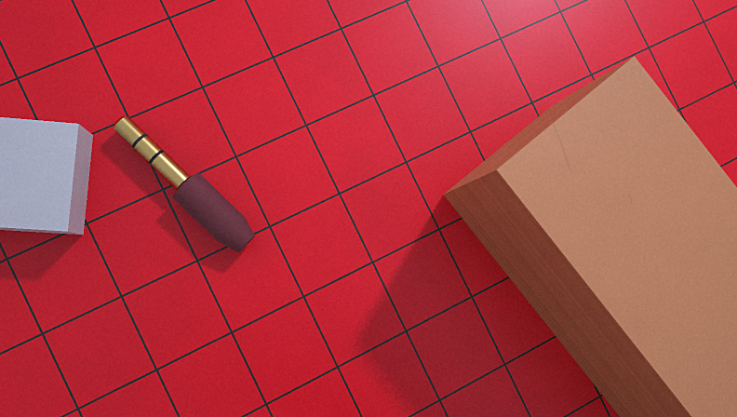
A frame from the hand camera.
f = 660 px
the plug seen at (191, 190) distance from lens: 8.4 inches.
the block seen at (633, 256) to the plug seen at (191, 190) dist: 5.3 inches.
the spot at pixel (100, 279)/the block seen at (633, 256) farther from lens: The spot at pixel (100, 279).
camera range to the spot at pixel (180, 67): 9.0 inches.
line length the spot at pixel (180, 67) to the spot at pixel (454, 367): 5.5 inches.
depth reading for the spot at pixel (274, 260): 8.9 inches.
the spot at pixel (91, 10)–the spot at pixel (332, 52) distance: 3.3 inches.
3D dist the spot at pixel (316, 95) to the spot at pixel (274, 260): 2.4 inches.
